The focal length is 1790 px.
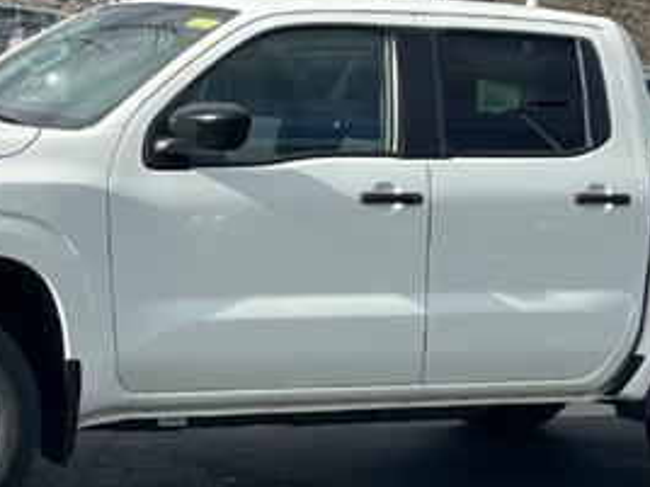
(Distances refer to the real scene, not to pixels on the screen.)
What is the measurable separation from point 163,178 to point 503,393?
63.9 inches

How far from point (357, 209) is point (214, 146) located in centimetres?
66

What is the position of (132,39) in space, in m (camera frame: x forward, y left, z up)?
(6.70, 0.72, 0.76)

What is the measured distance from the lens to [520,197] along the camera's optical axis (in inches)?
264

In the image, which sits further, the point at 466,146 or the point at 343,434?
the point at 343,434

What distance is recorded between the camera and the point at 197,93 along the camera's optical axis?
6254mm

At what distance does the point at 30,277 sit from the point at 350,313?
116cm

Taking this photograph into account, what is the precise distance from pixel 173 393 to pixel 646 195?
6.70 ft

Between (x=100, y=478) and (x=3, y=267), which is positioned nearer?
(x=3, y=267)

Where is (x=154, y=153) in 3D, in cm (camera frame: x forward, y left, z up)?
(610, 58, 31)

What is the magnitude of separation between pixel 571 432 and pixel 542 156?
7.64 ft

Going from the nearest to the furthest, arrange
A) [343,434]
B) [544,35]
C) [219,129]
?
[219,129] < [544,35] < [343,434]

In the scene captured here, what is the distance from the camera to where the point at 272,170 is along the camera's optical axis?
629 centimetres

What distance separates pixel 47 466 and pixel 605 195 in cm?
254

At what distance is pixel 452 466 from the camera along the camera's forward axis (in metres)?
7.86

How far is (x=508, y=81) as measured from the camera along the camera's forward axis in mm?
6873

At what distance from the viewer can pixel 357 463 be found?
7799 millimetres

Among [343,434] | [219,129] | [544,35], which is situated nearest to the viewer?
[219,129]

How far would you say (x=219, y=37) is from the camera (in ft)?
20.8

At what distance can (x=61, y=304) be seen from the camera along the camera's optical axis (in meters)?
6.00

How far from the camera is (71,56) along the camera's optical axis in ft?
22.5

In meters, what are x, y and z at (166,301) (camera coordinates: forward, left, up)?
(6.15, 0.55, -0.20)
